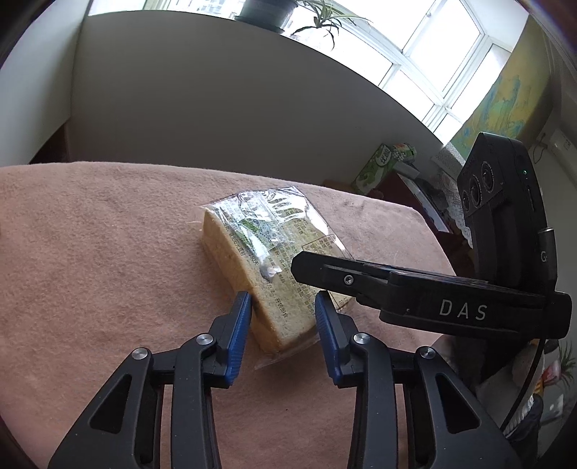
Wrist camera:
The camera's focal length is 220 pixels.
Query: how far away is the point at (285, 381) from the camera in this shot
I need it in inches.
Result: 4.7 in.
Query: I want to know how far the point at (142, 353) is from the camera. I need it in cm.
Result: Somewhere near 6.4 cm.
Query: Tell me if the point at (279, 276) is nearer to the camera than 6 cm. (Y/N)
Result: N.
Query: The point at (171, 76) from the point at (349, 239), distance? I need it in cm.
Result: 58.3 cm
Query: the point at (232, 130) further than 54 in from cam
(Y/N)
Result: N.
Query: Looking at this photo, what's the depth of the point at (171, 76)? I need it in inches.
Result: Looks like 15.9 in.
